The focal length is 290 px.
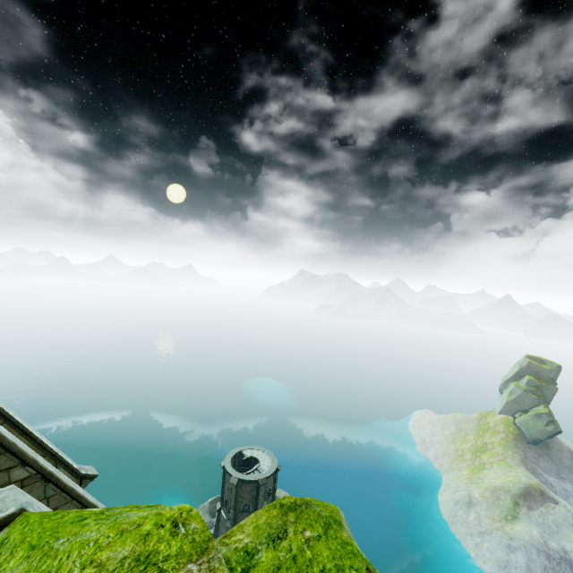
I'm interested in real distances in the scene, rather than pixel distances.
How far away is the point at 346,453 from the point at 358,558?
85967 mm

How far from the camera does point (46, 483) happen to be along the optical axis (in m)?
8.95

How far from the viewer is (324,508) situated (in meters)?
3.13

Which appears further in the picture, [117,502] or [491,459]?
[491,459]

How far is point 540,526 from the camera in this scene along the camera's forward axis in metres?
43.6

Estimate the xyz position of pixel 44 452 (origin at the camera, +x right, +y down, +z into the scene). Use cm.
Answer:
(-1049, 719, 1241)

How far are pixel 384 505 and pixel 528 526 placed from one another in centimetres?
2344

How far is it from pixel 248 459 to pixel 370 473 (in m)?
43.1

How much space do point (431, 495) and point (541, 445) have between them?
2539cm

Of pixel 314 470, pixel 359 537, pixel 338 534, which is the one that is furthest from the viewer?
pixel 314 470

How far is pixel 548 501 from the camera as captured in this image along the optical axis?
46094mm

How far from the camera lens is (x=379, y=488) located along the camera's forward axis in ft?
206

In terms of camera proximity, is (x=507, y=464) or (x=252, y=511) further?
(x=507, y=464)

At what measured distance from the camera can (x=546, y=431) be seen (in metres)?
58.4

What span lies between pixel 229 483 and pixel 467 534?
132 feet

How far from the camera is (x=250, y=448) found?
131 feet

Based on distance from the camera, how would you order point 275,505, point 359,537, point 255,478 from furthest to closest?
point 359,537, point 255,478, point 275,505

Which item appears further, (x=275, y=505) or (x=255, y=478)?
(x=255, y=478)

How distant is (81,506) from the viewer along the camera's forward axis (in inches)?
385

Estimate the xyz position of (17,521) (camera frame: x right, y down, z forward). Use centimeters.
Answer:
(-174, 152, 185)

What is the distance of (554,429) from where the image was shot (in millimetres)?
58000

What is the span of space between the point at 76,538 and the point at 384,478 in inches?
3183

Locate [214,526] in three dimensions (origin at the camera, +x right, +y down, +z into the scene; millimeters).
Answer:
(-9198, 30678, 36562)
